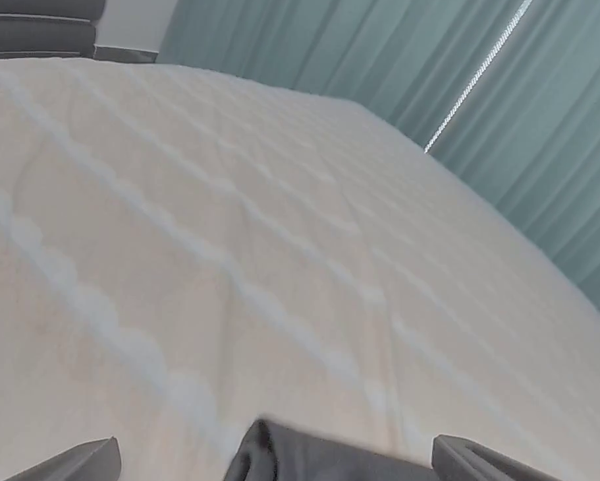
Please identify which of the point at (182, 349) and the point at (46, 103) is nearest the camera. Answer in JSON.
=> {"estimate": "point at (182, 349)"}
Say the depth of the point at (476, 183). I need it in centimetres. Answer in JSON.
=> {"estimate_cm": 140.2}
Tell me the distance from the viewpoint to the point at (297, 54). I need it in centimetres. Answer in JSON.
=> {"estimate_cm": 167.6}
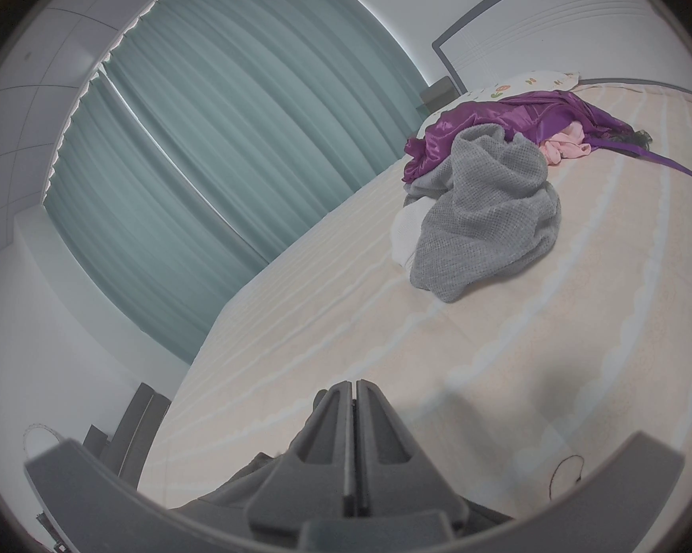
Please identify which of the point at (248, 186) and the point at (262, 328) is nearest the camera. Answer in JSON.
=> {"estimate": "point at (262, 328)"}
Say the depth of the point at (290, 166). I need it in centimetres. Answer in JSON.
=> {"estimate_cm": 115.2}
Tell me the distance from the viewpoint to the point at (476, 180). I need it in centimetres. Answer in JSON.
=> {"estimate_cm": 16.4}
